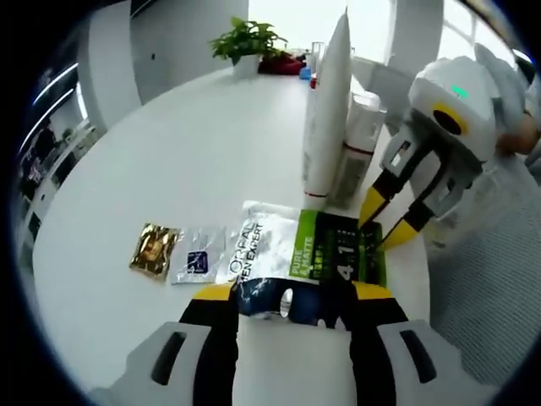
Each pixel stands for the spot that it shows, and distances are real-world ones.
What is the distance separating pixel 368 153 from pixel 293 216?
0.100m

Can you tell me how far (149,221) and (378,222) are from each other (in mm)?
288

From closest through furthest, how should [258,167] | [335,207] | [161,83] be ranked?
[335,207] < [258,167] < [161,83]

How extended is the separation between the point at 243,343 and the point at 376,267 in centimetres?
14.2

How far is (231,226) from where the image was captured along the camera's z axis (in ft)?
0.606

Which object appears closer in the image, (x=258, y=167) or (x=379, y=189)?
(x=379, y=189)

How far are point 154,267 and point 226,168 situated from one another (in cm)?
16.6

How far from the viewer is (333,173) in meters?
0.152

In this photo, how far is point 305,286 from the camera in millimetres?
146

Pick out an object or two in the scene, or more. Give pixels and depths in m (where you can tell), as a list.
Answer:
- sachet (313, 258): 0.162 m
- clear packet (199, 258)
- potted plant (249, 46)
- clear jar (358, 144)
- tall white tube (329, 110): 0.102 m
- gold packet (155, 248): 0.163 m

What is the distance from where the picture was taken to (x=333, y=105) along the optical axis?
9.8cm

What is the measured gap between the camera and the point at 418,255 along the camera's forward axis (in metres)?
0.162

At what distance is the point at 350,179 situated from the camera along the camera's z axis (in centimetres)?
16.3

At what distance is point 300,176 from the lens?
9.25 inches

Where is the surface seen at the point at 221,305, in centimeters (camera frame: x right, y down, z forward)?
(-3.4, 5.0, 7.8)

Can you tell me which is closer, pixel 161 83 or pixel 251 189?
pixel 251 189

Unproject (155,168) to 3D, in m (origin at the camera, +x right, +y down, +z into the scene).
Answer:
(-0.236, -0.072, 0.252)

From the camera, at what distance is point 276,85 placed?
579 mm
